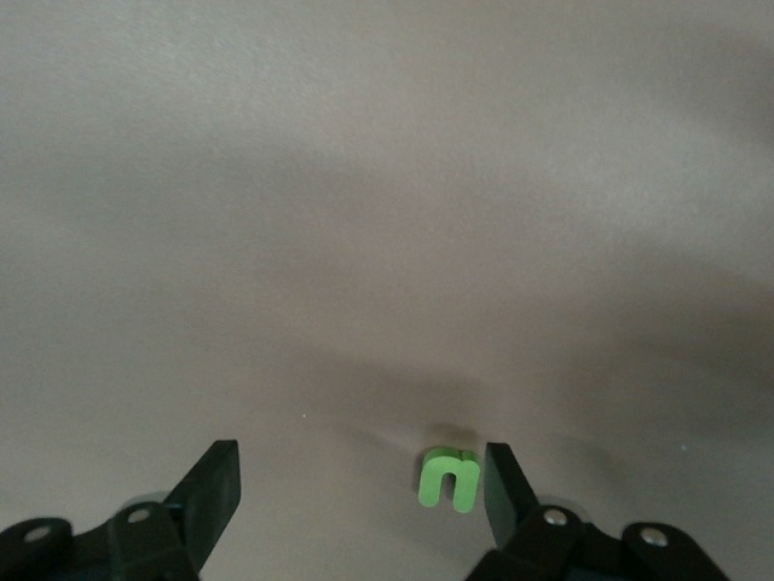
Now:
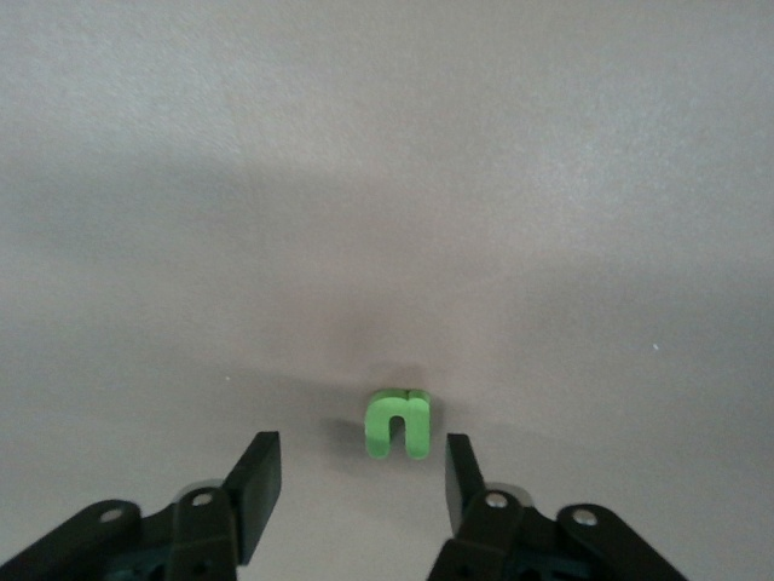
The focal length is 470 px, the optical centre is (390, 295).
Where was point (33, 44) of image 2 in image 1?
[189, 114]
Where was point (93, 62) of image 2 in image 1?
[237, 135]
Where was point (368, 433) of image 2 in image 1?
[422, 484]
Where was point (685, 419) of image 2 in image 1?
[698, 511]
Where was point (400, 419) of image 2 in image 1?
[453, 476]
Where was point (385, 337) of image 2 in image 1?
[448, 402]
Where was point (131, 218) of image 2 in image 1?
[243, 269]
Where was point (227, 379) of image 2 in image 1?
[303, 417]
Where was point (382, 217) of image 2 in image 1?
[464, 302]
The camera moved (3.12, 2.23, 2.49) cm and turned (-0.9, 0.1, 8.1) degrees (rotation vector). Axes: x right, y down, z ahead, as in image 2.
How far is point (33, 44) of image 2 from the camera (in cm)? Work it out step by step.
Same point in image 1: (189, 114)
Lens distortion: small
Corrected for the turn = (189, 114) rotated by (0.9, -0.1, -8.1) degrees = (163, 136)
Shift in x = 163 − 33 = 130 px
Pixels from centre = 163 − 390 = -227 px
Depth = (focal length × move right − pixels from centre × move ahead) / shift = (470 × 3.12 − (-227) × 2.49) / 130 = (1466.4 − (-565.23)) / 130 = 2031.63 / 130 = 15.6 cm
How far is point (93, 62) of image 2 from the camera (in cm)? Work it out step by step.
Same point in image 1: (237, 135)
Lens distortion: small
Corrected for the turn = (237, 135) rotated by (0.9, -0.1, -8.1) degrees = (214, 150)
Shift in x = 214 − 93 = 121 px
Pixels from centre = 214 − 390 = -176 px
Depth = (focal length × move right − pixels from centre × move ahead) / shift = (470 × 3.12 − (-176) × 2.49) / 121 = (1466.4 − (-438.24)) / 121 = 1904.64 / 121 = 15.7 cm
